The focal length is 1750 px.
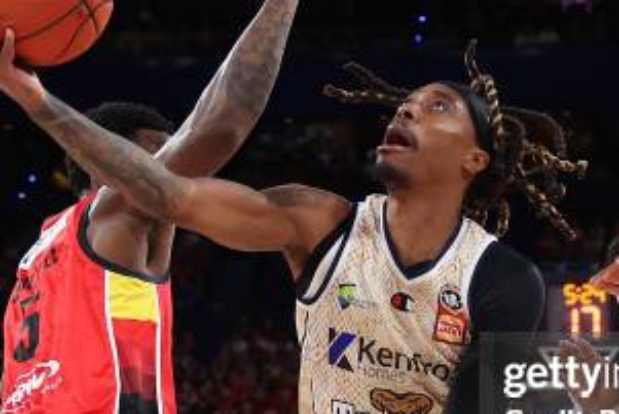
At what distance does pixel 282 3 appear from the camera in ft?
16.3

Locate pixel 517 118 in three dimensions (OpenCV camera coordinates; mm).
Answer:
(667, -284, 5608)

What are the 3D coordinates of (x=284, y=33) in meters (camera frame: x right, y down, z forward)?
(-0.07, -0.48, 4.91)

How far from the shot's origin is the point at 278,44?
494cm

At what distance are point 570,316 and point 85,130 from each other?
9.51 meters

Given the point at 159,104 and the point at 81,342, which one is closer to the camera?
the point at 81,342

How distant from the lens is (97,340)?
187 inches

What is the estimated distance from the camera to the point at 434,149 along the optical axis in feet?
16.7

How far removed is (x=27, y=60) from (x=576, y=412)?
1.69m

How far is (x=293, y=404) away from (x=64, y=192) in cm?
584

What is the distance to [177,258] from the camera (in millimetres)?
23591

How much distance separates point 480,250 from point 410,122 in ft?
1.42

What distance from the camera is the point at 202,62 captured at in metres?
21.8

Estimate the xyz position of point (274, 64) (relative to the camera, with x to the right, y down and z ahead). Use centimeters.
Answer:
(-10, -40, 492)

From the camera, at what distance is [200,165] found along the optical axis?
183 inches

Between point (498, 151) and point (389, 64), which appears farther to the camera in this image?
point (389, 64)

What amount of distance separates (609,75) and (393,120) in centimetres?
1684

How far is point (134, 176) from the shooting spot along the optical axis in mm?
4242

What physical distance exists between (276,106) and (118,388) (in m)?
17.7

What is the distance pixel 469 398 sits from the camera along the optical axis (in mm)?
4687
